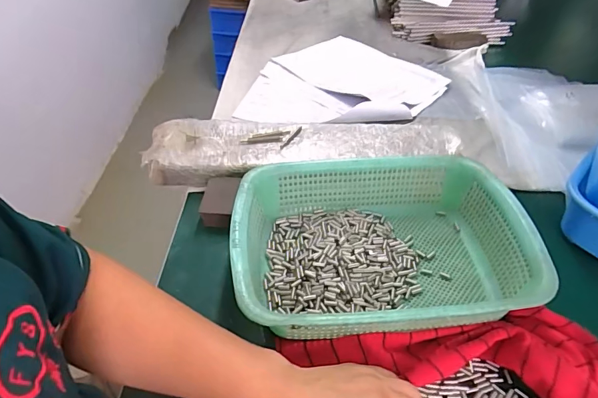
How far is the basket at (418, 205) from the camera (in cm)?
44.7
